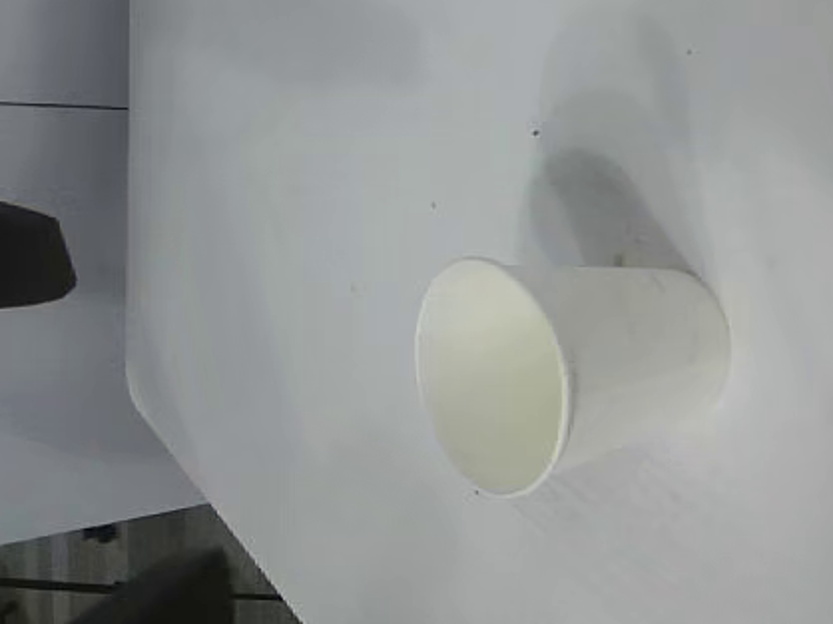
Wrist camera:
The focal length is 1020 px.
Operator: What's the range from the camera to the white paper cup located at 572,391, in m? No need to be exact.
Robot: 0.27 m
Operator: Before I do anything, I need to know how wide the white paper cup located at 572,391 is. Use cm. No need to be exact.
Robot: 6 cm
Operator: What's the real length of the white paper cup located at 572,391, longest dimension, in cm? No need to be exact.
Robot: 10 cm
